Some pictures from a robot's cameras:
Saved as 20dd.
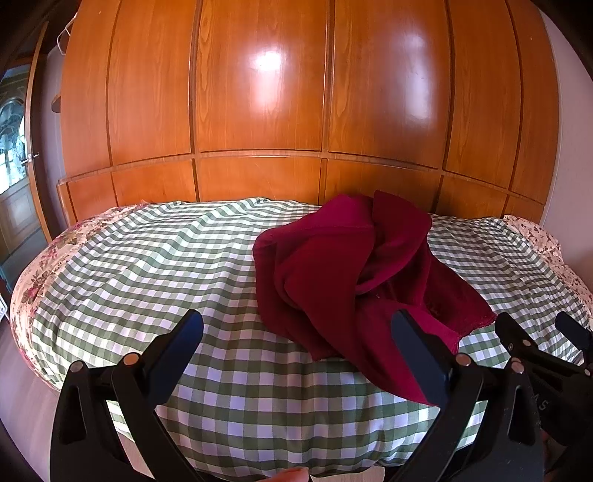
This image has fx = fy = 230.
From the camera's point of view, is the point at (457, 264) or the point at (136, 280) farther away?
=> The point at (457, 264).
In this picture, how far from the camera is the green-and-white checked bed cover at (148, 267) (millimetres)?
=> About 352 mm.
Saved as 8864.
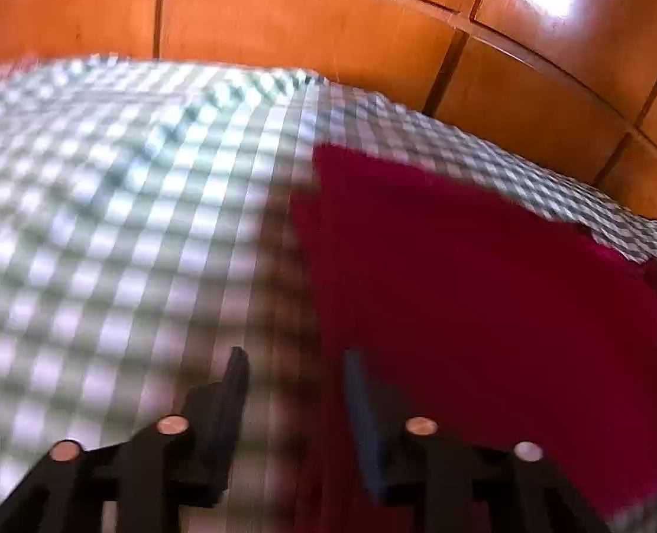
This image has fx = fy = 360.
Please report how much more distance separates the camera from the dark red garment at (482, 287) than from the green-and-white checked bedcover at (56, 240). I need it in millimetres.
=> About 57 mm.
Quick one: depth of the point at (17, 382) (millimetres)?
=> About 114 mm.
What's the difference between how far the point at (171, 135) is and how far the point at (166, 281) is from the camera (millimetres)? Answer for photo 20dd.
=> About 233 mm.
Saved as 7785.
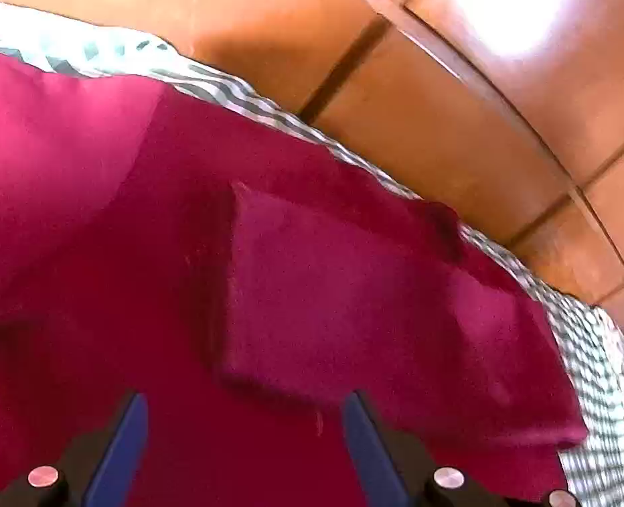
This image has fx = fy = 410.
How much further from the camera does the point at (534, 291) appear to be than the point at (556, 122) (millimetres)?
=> About 93 mm.
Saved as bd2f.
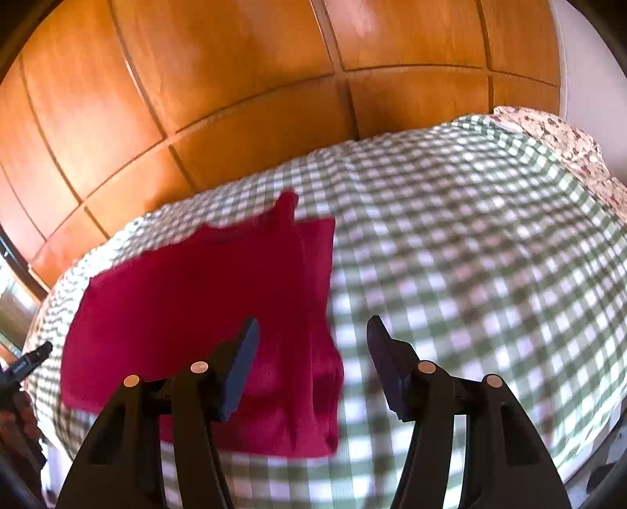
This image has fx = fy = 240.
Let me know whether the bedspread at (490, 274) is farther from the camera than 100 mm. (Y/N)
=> Y.
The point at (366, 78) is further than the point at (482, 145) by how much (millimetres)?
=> About 50 mm.
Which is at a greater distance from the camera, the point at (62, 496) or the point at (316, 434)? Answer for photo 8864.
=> The point at (316, 434).
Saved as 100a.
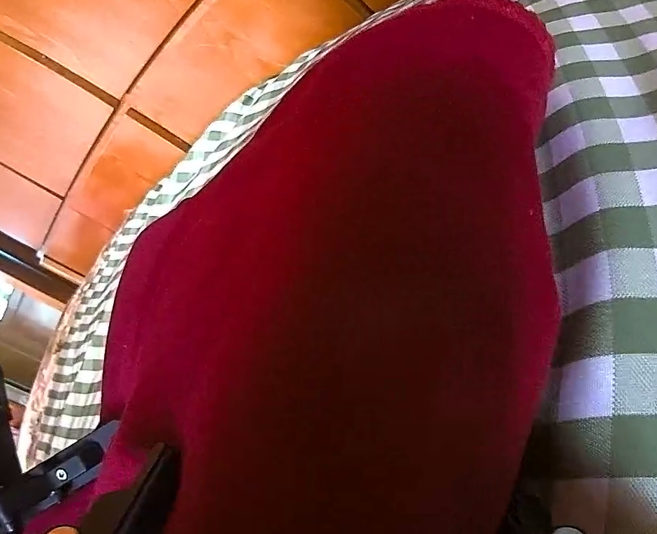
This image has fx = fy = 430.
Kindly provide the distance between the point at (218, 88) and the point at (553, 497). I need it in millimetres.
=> About 608 mm.
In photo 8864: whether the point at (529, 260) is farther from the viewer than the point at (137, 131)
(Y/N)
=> Y.
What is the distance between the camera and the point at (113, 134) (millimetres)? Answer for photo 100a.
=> About 654 mm.
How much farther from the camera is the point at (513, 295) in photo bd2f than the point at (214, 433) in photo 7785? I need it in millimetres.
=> 22 mm.
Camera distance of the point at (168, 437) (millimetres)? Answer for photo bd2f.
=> About 129 mm.
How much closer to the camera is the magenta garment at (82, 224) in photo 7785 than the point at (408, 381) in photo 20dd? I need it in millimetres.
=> 24 mm.
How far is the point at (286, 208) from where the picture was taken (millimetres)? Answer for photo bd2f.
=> About 285 mm.
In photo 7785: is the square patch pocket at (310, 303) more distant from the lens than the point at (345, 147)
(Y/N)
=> N.
